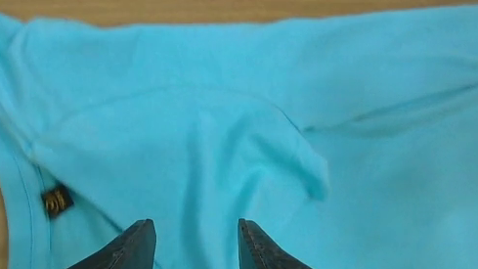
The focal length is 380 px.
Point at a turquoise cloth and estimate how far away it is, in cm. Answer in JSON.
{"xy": [346, 133], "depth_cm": 34.0}
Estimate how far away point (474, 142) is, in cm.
44.0
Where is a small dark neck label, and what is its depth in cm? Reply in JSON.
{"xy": [57, 199], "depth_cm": 22.4}
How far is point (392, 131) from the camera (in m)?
0.373
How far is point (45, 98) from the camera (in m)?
0.220
